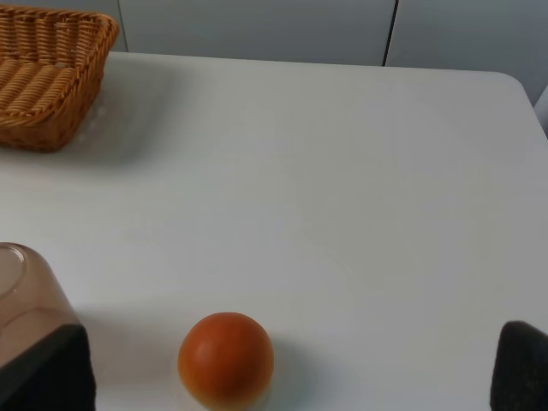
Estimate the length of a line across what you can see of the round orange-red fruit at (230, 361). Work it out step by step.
Real size: about 6.4 cm
Opposite edges: (177, 361), (273, 361)
Size in the image = 273 - 177 = 96 px
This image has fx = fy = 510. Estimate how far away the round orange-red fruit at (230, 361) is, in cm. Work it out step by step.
Distance from the camera = focal length * real size / size in the image = 510 * 6.4 / 96 = 34.0 cm
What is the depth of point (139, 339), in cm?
39.9
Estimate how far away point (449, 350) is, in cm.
40.3
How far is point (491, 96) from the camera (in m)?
0.629
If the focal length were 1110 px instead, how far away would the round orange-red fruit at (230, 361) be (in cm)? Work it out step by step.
Distance from the camera = focal length * real size / size in the image = 1110 * 6.4 / 96 = 74.0 cm
